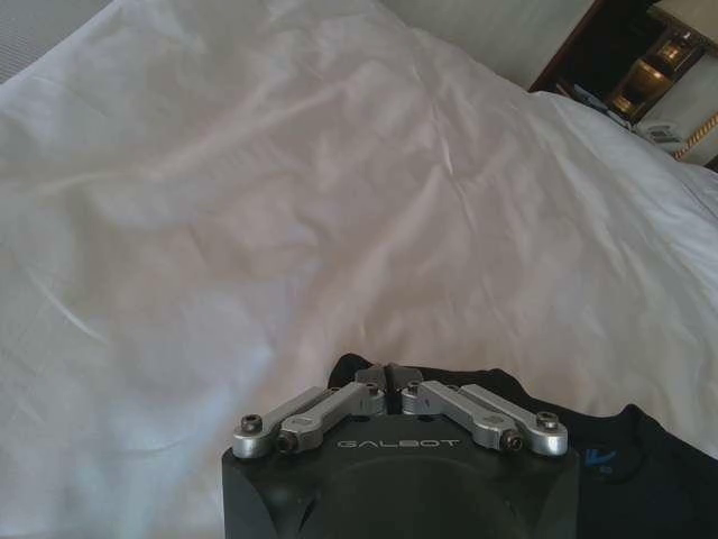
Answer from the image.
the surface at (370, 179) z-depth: 20 in.
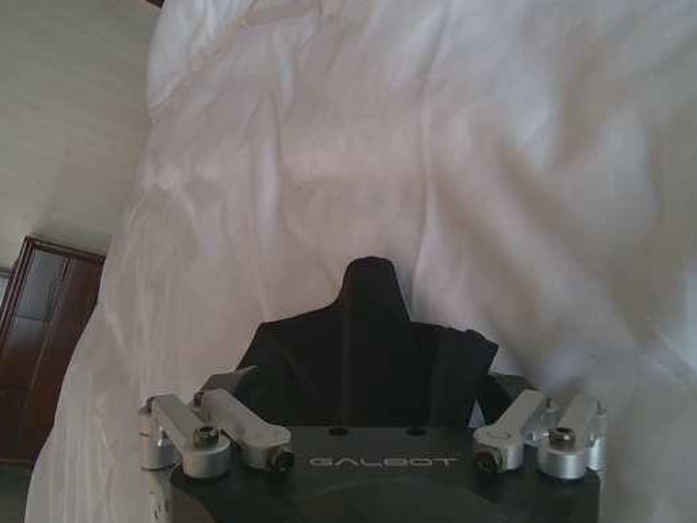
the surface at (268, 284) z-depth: 16 in.
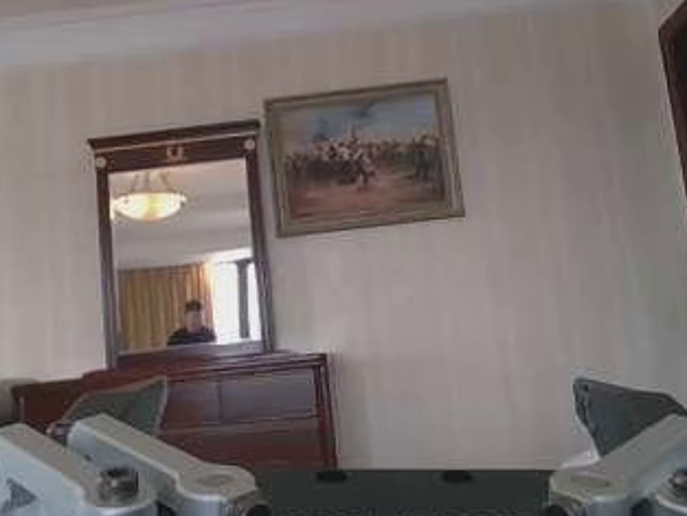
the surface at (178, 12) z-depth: 146 in.
